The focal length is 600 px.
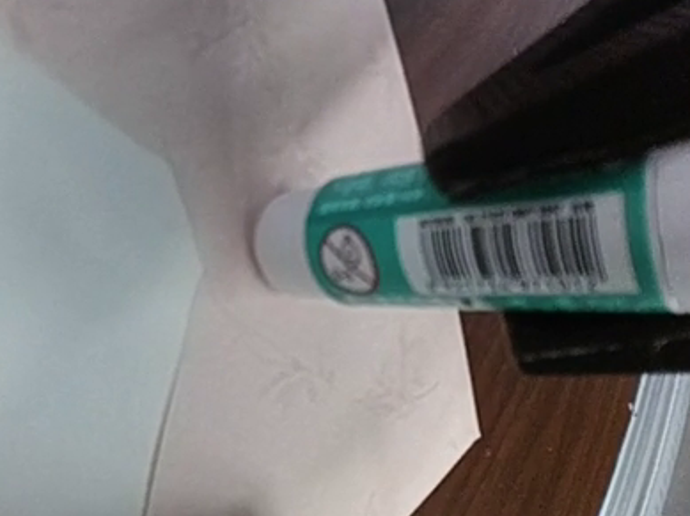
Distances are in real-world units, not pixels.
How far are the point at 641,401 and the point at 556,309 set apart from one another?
271 millimetres

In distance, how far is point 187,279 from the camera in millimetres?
84

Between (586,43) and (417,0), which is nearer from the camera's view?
(586,43)

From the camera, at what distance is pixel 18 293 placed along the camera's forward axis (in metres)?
0.065

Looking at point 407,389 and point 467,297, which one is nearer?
point 467,297

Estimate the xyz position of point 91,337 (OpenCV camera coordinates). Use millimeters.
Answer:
(-33, 11, 72)

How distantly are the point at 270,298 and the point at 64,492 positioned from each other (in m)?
0.044

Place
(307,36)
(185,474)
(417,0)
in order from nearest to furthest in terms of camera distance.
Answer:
(185,474)
(307,36)
(417,0)

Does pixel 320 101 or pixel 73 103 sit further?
pixel 320 101

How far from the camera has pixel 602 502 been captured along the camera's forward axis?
242mm

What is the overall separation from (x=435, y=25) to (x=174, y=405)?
0.358 feet

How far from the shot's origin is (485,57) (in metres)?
0.159

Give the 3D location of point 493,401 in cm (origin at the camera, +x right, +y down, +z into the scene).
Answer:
(4.1, 3.9, 15.7)

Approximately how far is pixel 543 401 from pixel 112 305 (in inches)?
5.91

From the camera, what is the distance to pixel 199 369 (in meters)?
0.085

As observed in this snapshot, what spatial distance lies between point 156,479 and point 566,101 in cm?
7.1

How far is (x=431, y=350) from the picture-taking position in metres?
0.131

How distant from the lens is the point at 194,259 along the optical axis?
85mm

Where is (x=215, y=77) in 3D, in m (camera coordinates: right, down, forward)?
(-0.020, -0.028, 0.088)

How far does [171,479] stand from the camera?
0.081 metres

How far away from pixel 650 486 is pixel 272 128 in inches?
12.37

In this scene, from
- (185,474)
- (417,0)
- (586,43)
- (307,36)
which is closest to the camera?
(586,43)

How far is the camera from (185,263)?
0.084 meters
